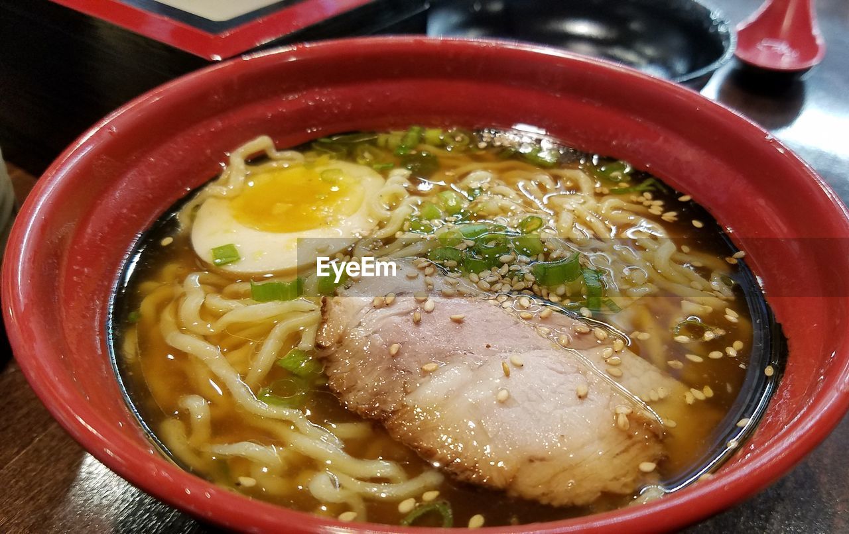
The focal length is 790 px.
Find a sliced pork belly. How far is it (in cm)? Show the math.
Location: (497, 390)
Edges: (324, 326), (662, 451)
Apparent size = √((662 - 324)² + (451 - 326)²) = 360 px
Real size ≈ 7.8 cm
Distance = focal length · real size / apparent size = 790 · 7.8 / 360 = 17.1 cm
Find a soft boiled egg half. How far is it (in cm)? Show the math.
Location: (288, 217)
Edges: (192, 242), (382, 185)
Apparent size = √((382 - 192)² + (242 - 185)²) = 198 px
Real size ≈ 5.5 cm
Distance = focal length · real size / apparent size = 790 · 5.5 / 198 = 21.9 cm
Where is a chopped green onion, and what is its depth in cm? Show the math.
Location: (429, 509)
Edges: (400, 519), (452, 512)
Apparent size = √((452 - 400)² + (519 - 512)²) = 52 px
Real size ≈ 1.0 cm
Distance = focal length · real size / apparent size = 790 · 1.0 / 52 = 15.2 cm
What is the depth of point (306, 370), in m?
0.183
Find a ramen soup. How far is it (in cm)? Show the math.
Location: (442, 340)
Edges: (115, 315), (767, 345)
Apparent size = √((767 - 115)² + (345 - 315)²) = 653 px
Real size ≈ 15.4 cm
Distance = focal length · real size / apparent size = 790 · 15.4 / 653 = 18.6 cm
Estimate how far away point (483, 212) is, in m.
0.224
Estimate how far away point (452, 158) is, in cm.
24.4
